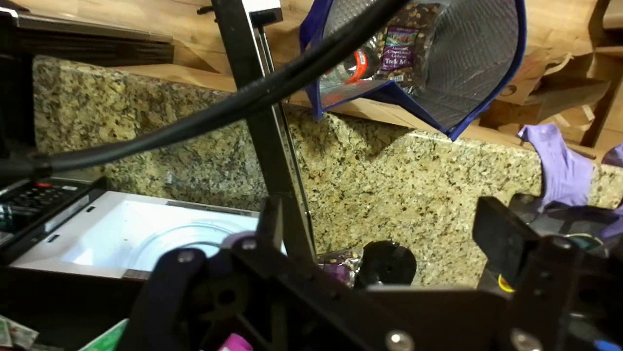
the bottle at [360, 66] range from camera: 0.726 m
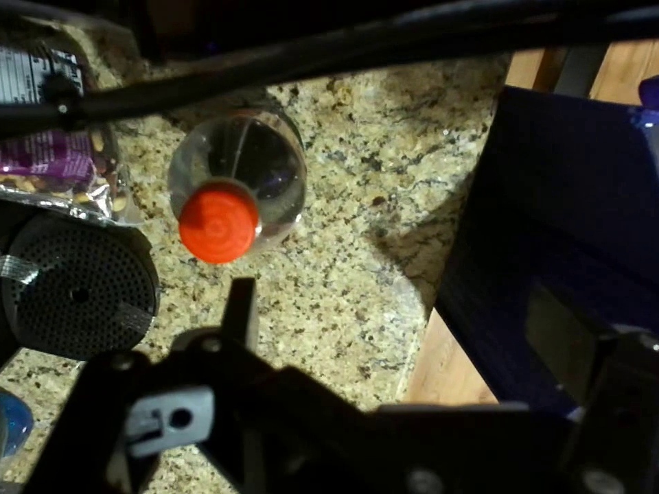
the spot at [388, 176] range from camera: 0.416 m
